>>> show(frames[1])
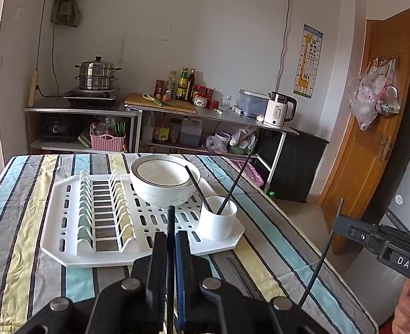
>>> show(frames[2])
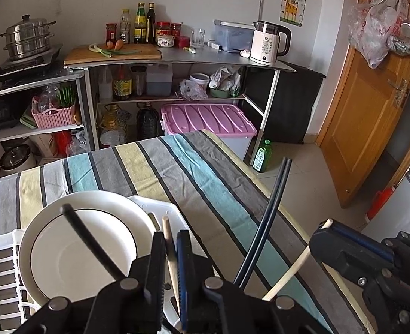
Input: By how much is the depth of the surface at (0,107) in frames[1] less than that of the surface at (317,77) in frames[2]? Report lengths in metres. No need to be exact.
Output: 0.80 m
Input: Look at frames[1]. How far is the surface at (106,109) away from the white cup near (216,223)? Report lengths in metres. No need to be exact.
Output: 1.08 m
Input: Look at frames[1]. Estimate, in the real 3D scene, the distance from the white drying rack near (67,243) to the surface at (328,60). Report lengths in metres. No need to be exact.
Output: 2.45 m
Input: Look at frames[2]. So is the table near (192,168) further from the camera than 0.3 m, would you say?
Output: yes
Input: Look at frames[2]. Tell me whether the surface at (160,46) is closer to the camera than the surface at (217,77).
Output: yes
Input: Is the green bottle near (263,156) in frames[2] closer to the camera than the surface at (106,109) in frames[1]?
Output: no
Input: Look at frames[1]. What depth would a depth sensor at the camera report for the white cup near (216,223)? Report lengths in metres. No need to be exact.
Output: 0.42 m
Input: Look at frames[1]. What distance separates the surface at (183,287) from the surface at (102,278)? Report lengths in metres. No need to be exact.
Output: 0.30 m
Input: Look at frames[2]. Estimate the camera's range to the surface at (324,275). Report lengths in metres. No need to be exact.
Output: 0.30 m
